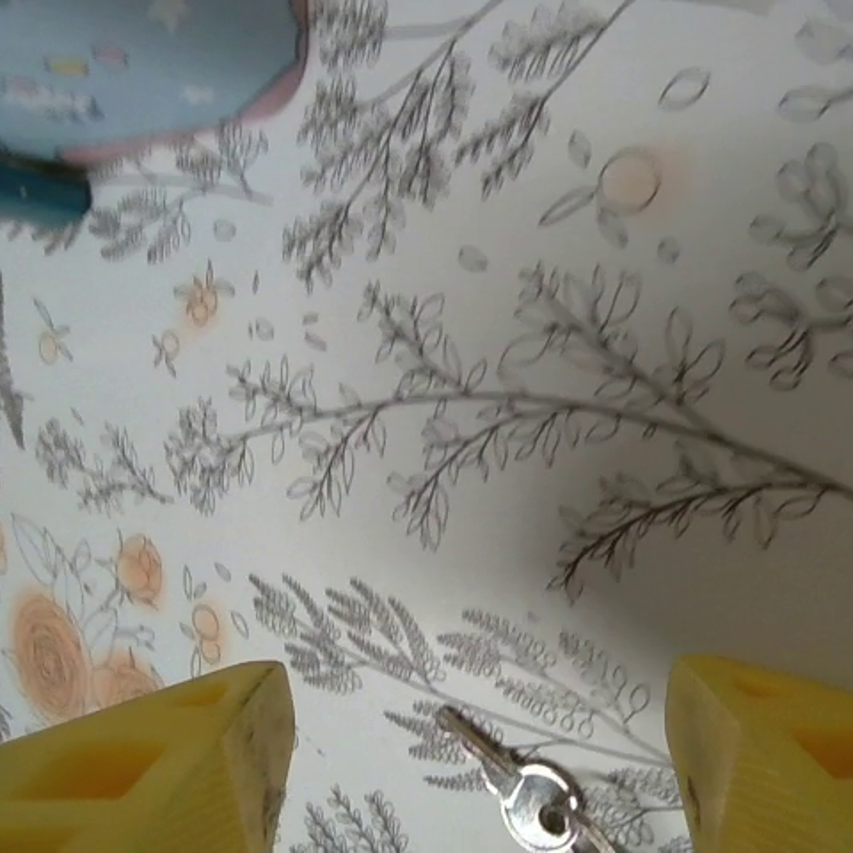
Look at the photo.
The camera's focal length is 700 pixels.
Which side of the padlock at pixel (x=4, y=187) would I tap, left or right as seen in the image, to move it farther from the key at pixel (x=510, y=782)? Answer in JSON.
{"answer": "right"}
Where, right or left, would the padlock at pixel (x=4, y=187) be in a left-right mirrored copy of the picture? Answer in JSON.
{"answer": "right"}
